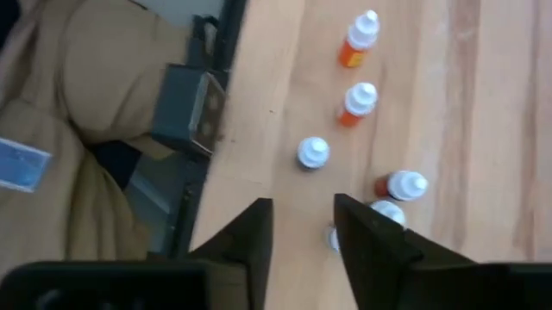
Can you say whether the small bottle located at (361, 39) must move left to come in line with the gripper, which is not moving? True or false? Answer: True
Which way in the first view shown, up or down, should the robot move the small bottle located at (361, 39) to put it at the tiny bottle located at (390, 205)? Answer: down
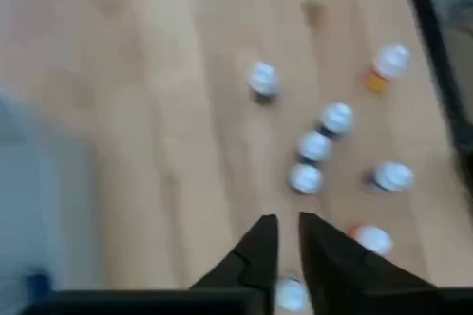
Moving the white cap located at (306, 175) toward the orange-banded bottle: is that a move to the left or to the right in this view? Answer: right
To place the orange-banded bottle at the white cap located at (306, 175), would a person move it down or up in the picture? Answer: down
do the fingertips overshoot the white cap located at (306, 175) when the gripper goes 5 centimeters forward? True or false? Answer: False
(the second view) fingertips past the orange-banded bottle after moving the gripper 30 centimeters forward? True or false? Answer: True
